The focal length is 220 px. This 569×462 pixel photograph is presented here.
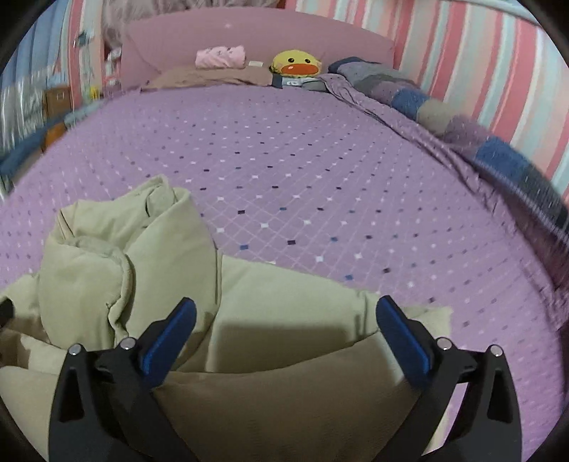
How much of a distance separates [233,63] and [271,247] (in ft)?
4.108

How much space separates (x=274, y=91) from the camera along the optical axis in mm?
840

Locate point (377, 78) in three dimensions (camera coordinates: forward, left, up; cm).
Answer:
(86.0, -48.5, 81.0)

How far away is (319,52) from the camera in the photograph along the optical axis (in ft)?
3.517

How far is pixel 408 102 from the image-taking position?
0.675 meters

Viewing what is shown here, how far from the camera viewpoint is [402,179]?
408mm

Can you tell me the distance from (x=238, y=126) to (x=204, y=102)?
0.964 ft

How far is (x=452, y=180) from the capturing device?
0.473 m

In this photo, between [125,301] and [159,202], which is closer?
[125,301]

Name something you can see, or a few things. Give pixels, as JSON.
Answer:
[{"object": "patchwork blanket", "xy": [462, 117]}]

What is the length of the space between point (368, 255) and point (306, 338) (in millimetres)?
145

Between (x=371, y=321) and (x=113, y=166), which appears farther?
(x=113, y=166)

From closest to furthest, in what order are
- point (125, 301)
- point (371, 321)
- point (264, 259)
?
1. point (125, 301)
2. point (371, 321)
3. point (264, 259)

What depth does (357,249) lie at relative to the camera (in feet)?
0.833

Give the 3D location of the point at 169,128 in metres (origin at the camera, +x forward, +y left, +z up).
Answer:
(0.437, 0.280, 0.255)

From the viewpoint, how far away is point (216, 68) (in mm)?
950

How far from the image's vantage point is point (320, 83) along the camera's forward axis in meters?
0.998

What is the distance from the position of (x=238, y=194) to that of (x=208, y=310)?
180mm
